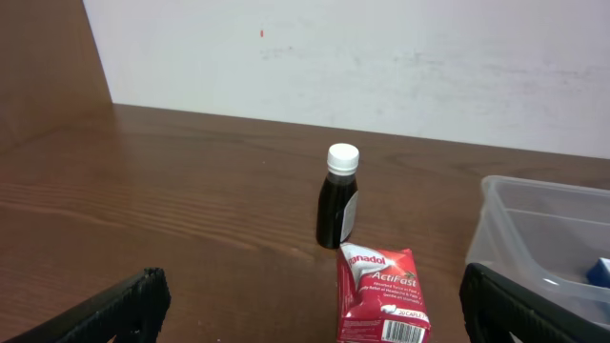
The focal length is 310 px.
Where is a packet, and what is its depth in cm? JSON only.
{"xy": [382, 308], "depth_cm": 23.8}
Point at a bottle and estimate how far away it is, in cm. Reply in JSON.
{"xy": [337, 200], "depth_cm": 31.1}
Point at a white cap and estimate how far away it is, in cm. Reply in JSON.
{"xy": [344, 153], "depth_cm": 29.5}
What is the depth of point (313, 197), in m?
0.422
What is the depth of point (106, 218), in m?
0.367
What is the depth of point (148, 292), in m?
0.085
